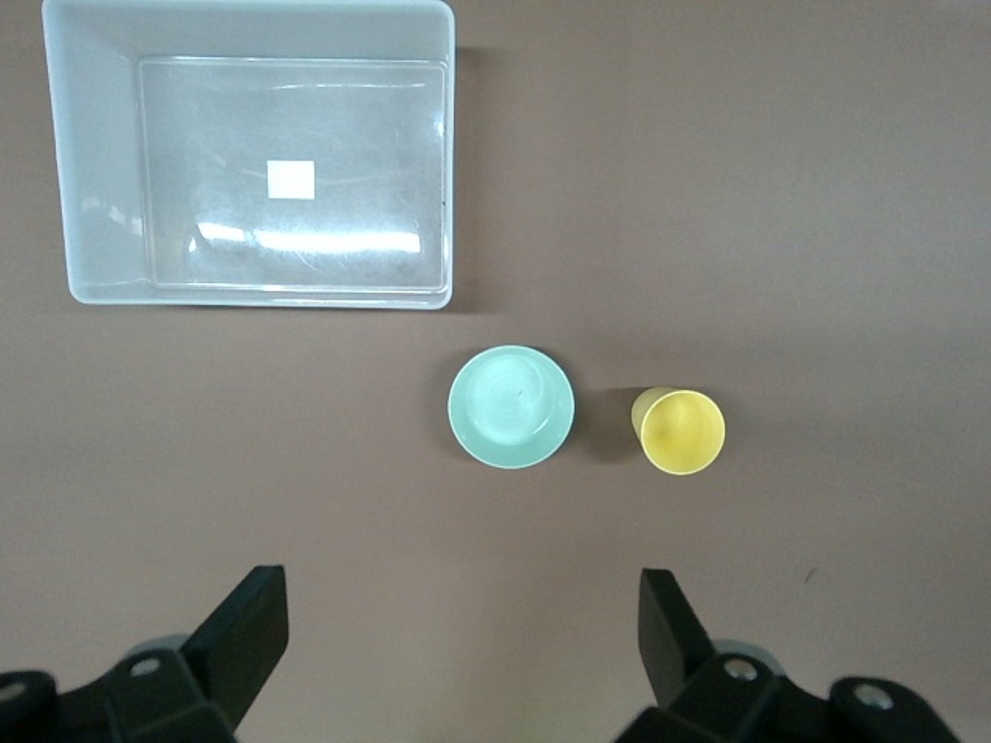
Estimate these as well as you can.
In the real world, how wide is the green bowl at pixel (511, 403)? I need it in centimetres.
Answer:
12.1 centimetres
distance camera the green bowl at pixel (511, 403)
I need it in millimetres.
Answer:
601 millimetres
